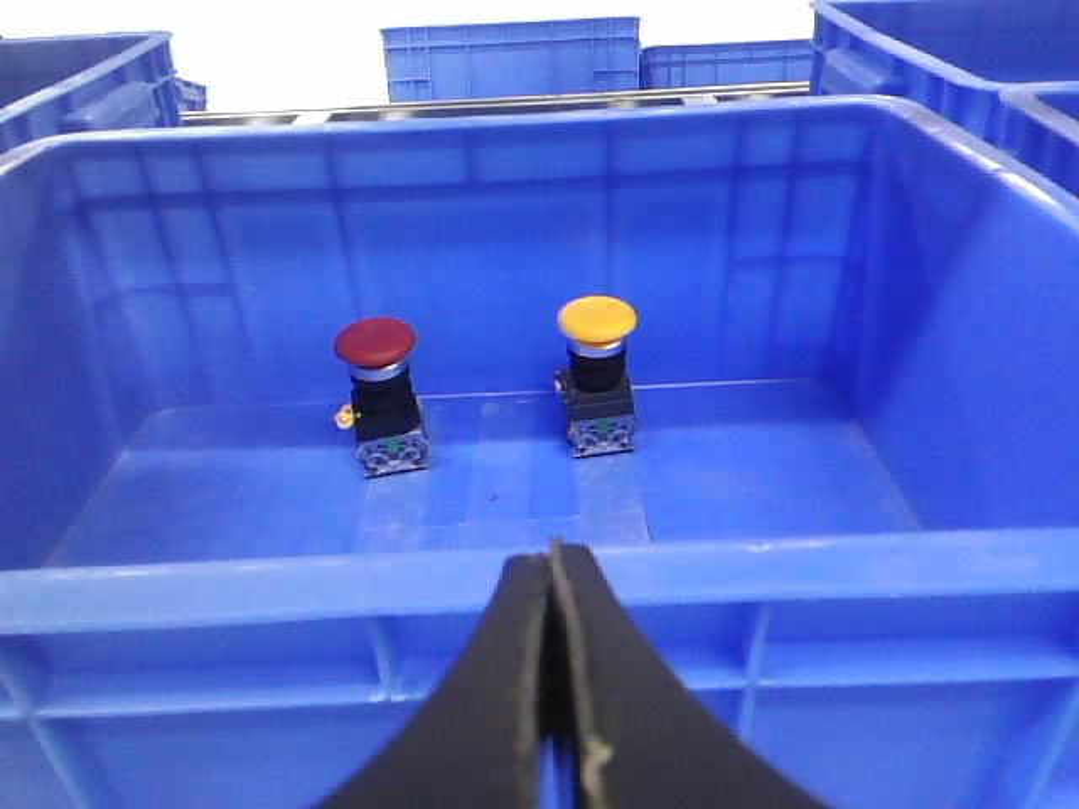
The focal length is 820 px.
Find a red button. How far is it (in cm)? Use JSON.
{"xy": [373, 342], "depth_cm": 38.2}
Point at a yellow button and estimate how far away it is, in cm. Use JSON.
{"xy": [597, 319], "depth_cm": 38.8}
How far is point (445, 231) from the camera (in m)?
0.42
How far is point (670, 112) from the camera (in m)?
0.39
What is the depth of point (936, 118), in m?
0.36
